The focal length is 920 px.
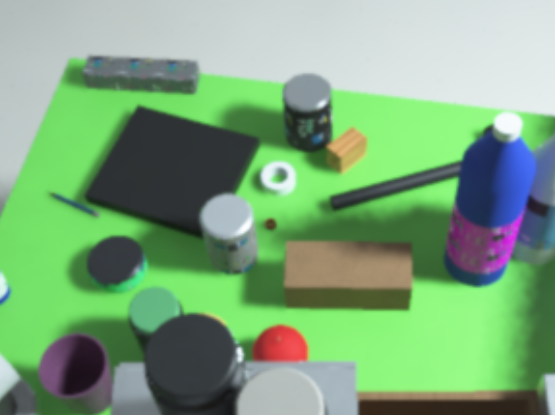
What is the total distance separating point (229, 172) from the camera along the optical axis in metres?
1.425

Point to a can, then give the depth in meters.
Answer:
(308,112), 1.380 meters

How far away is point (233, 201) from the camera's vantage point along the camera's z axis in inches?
50.75

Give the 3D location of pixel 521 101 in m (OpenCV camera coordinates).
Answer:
(0.598, -0.260, 2.328)

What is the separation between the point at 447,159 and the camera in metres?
1.441

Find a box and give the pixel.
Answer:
(349, 275)

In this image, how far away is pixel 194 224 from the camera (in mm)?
1376

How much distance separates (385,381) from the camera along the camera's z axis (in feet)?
4.080

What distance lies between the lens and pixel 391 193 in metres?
1.395

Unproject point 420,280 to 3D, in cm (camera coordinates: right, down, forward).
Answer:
(20.4, 10.5, 132.6)

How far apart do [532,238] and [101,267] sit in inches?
23.88

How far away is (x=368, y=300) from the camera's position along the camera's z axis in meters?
1.278

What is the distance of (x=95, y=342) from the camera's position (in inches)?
46.95
